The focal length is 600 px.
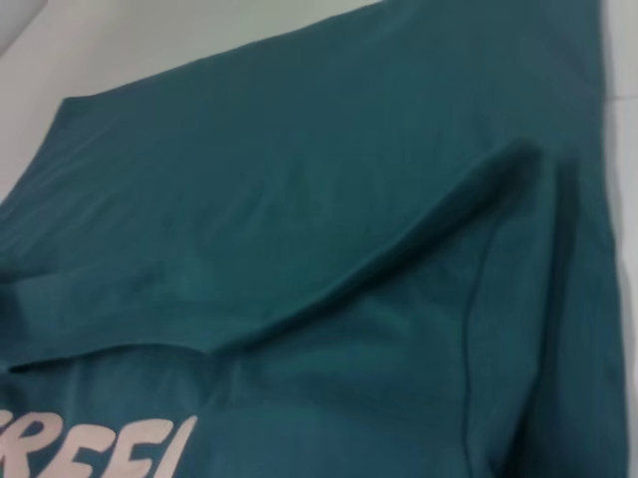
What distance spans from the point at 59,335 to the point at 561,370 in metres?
0.313

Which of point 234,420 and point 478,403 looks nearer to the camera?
point 478,403

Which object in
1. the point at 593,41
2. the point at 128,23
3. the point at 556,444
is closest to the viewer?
the point at 556,444

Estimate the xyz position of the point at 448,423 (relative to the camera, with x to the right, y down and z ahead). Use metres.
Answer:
(0.049, 0.072, 0.240)

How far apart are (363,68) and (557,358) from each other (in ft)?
0.904

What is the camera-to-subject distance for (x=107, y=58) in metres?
0.716

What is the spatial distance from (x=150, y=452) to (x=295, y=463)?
0.282 ft

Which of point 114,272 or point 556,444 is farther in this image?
point 114,272

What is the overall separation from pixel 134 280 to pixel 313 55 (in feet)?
0.754

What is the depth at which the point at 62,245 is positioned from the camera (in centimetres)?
47.5

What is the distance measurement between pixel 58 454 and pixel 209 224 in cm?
16.2

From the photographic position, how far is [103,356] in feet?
1.203

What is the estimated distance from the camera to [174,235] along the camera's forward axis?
1.366ft

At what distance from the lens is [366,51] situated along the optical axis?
1.496ft

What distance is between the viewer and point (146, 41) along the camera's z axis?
692mm

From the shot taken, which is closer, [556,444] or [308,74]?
[556,444]

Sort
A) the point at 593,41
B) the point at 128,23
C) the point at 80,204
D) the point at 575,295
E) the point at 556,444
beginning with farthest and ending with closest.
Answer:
the point at 128,23, the point at 80,204, the point at 593,41, the point at 575,295, the point at 556,444

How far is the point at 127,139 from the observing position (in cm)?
54.6

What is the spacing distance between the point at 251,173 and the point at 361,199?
10.4 centimetres

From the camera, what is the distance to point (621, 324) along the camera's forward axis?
0.240 meters

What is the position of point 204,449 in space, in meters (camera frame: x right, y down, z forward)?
(-0.056, 0.098, 0.287)

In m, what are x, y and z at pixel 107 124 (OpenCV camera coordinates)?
(-0.209, -0.112, 0.586)

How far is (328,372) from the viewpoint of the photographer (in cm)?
28.2
